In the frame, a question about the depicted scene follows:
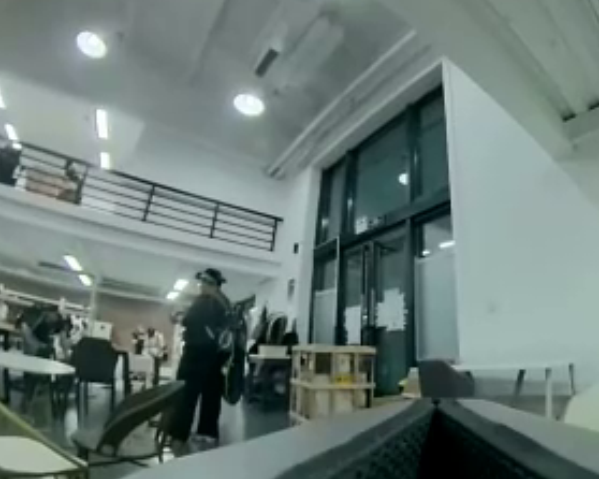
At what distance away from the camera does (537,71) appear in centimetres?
157.5

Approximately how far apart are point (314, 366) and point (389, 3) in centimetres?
238.7

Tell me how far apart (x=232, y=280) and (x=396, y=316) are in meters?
3.960

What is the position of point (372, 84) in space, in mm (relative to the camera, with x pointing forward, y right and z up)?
(4508, 953, 2307)

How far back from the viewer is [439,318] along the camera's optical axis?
3.231 meters

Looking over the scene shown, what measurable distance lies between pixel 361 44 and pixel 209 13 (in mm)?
2424

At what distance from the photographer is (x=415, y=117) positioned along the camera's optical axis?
4319mm

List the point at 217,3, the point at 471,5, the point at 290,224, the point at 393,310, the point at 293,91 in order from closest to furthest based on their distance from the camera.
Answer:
the point at 471,5 < the point at 393,310 < the point at 217,3 < the point at 293,91 < the point at 290,224

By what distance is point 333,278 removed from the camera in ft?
16.807

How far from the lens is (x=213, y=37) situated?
507.1cm

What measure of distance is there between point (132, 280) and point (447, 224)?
22.001ft

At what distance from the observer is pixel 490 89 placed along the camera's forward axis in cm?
156.4

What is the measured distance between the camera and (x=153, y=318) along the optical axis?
291.47 inches

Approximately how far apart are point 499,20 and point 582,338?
7.059ft

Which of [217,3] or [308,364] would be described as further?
[217,3]

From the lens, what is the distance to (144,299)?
7465 mm

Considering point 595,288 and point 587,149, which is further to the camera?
point 587,149

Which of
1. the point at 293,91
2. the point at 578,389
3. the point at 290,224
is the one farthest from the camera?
the point at 290,224

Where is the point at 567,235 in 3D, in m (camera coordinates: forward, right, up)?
(1.795, 1.905, 0.036)

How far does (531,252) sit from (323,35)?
4.087 meters

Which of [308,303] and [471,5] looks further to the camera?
[308,303]

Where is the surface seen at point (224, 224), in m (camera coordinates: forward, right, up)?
(6.450, -1.410, 0.278)

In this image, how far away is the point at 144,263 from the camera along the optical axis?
637.1 centimetres
